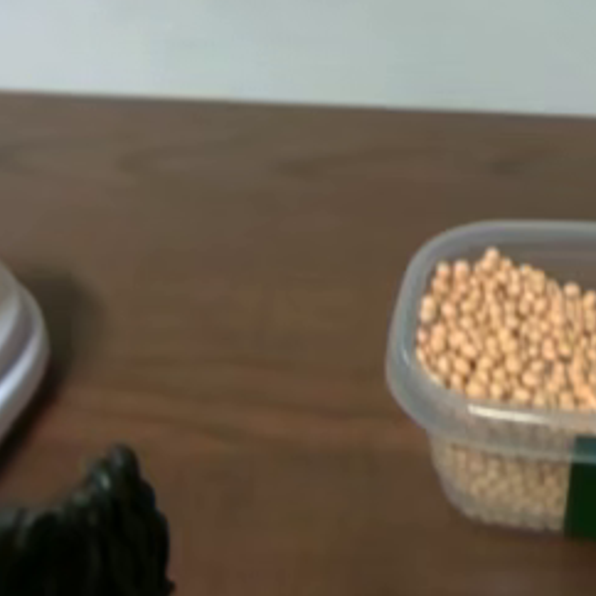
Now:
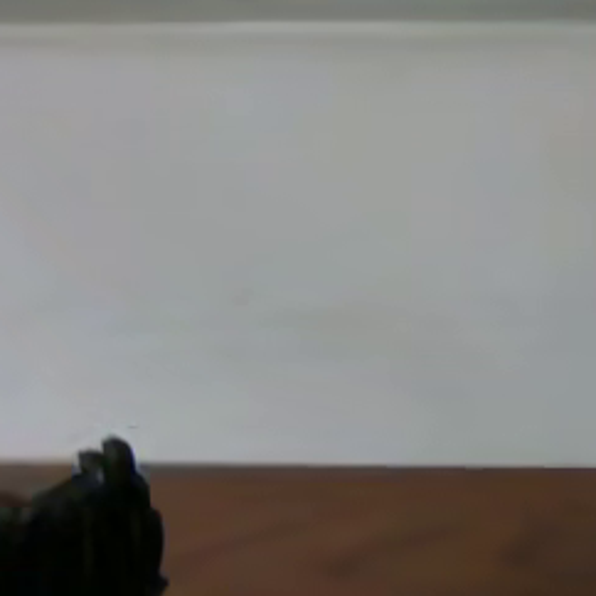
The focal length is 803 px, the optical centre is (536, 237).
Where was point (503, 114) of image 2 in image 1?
out of view
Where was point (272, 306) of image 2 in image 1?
out of view
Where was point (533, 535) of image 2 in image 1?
[494, 153]
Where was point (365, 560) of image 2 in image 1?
[308, 158]
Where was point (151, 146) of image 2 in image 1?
out of view
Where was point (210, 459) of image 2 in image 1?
[138, 74]
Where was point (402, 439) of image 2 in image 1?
[355, 62]
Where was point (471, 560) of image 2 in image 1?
[425, 164]
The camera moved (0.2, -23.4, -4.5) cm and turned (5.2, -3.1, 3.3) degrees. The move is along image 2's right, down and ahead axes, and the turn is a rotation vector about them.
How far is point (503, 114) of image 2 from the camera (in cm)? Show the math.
In image 1: out of view, so can't triangulate
Depth by eye: about 54.2 cm
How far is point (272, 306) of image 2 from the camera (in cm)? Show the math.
In image 1: out of view, so can't triangulate
Depth by eye: about 60.0 cm
